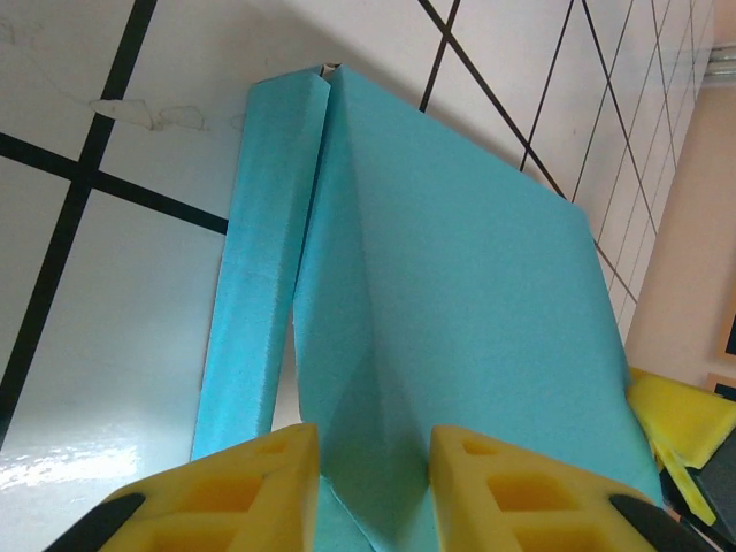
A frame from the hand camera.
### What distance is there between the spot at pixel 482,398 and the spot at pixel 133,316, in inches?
3.5

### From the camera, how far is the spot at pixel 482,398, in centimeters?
12.1

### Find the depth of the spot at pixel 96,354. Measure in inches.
4.0

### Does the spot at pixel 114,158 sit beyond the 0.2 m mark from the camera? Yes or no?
No

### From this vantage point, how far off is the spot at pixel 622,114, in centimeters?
38.1

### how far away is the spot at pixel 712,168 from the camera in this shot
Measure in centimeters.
65.4

